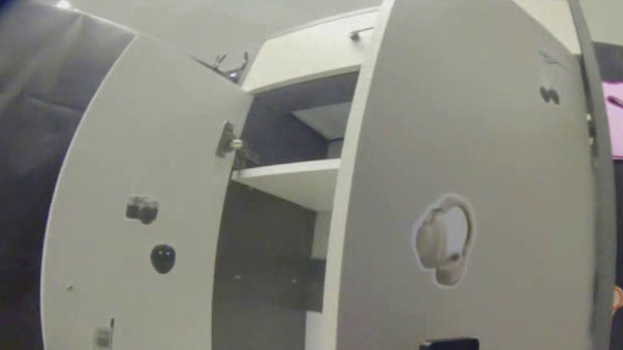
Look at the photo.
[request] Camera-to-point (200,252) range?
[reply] 50.1 cm
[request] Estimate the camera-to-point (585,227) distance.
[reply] 23.5 cm
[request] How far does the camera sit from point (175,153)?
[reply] 47.7 cm
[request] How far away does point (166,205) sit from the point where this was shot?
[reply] 46.1 cm
